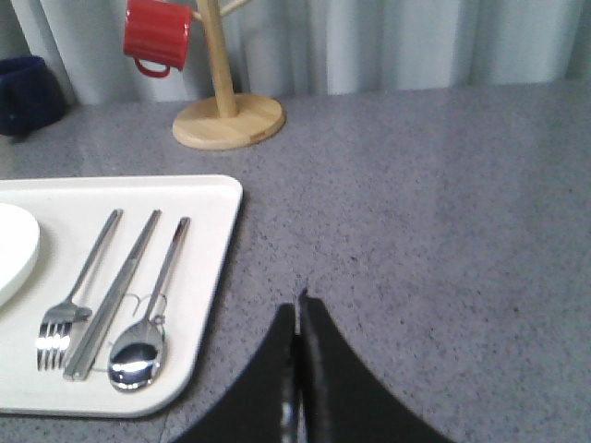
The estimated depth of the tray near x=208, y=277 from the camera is 380 mm.
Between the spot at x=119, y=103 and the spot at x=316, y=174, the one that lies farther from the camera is the spot at x=119, y=103.
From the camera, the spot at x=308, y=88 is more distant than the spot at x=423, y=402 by 397 mm.
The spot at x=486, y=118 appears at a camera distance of 573 mm.
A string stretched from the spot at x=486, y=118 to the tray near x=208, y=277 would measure 405 mm.
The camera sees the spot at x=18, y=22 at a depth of 681 mm.
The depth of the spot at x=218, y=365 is 313 mm.
